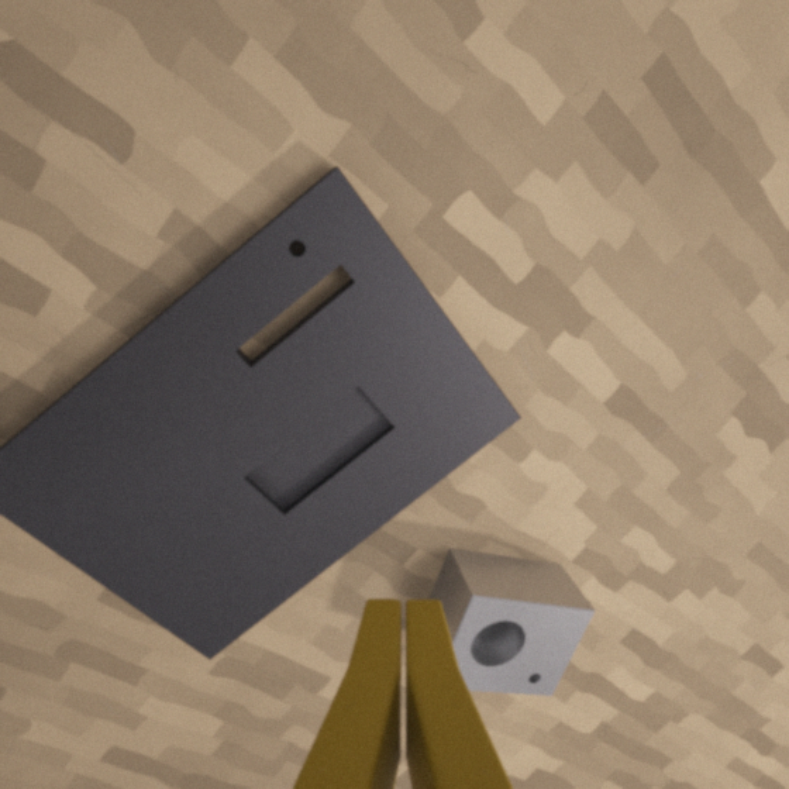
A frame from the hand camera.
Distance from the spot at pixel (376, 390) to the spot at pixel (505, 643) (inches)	5.8 inches
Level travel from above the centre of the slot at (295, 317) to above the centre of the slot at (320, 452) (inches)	2.3 inches
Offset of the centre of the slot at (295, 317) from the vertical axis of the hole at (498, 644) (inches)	7.0 inches
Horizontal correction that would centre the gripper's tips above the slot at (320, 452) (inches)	0.7 inches
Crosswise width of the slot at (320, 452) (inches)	1.0 inches
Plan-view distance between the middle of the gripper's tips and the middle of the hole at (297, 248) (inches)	2.8 inches
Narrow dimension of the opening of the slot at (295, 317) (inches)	0.3 inches
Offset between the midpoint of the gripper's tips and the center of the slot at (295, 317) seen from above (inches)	1.8 inches
